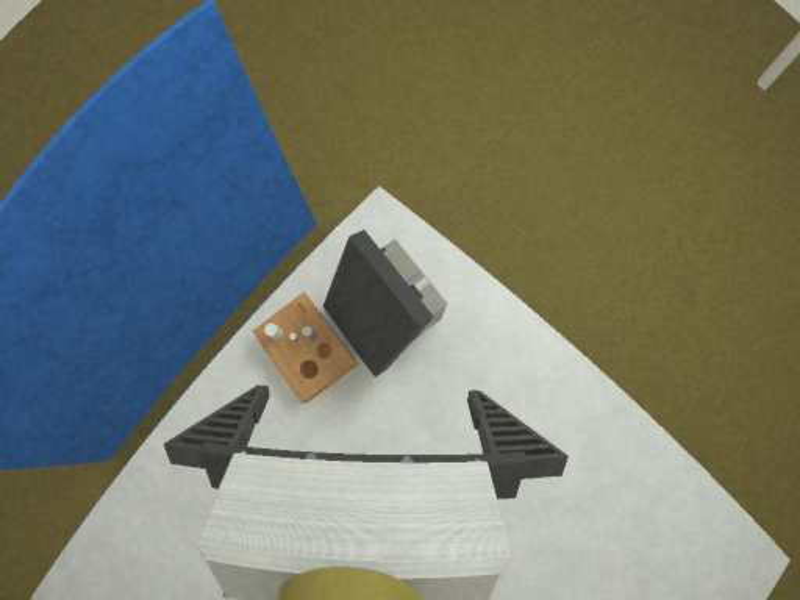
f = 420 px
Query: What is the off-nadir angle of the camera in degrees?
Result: 14 deg
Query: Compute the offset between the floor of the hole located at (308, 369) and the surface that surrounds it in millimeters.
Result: 24 millimetres
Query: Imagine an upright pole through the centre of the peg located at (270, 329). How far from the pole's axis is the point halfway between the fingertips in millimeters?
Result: 189 millimetres
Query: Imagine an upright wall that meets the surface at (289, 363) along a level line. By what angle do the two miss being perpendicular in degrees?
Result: 0 deg
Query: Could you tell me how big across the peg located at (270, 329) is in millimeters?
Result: 18 millimetres
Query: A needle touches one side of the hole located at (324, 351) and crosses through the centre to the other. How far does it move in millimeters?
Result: 21 millimetres
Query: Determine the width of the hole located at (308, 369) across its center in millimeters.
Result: 27 millimetres
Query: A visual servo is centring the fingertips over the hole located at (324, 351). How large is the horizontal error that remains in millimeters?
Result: 117 millimetres
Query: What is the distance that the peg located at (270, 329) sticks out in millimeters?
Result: 30 millimetres
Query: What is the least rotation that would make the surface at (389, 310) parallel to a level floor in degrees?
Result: 65 deg
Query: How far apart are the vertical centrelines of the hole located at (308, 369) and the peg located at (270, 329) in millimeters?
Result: 70 millimetres
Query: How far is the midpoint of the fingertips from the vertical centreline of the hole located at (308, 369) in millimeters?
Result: 124 millimetres
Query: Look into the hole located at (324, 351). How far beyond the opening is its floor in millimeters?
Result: 13 millimetres
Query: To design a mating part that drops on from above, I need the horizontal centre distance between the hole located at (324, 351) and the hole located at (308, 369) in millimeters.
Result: 33 millimetres
